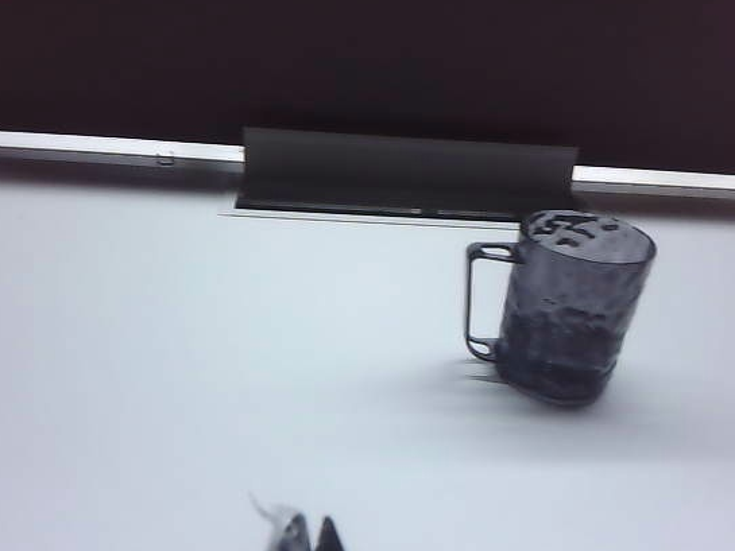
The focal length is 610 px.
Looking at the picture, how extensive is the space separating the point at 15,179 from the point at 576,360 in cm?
55.9

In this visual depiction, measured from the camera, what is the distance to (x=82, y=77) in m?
0.639

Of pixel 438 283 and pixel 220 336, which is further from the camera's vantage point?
pixel 438 283

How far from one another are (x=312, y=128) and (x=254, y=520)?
48.3 cm

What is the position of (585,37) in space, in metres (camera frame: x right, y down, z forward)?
(0.227, -0.248, 0.648)

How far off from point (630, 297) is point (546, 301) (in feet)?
0.150

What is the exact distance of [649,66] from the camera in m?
0.667

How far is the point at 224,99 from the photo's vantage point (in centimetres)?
65.7

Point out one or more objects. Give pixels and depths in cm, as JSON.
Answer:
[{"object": "cup", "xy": [571, 306], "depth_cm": 34.4}]

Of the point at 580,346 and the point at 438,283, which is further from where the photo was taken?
the point at 438,283

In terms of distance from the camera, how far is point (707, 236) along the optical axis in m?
0.640

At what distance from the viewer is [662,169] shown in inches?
28.67

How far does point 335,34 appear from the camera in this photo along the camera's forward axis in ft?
2.076

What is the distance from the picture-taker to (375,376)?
1.264 ft

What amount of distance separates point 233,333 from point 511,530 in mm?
219

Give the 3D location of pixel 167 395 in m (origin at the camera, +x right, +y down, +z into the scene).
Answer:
(-0.116, 0.070, 0.353)

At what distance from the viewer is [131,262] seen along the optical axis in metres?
0.489

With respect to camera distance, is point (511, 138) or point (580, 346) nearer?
point (580, 346)
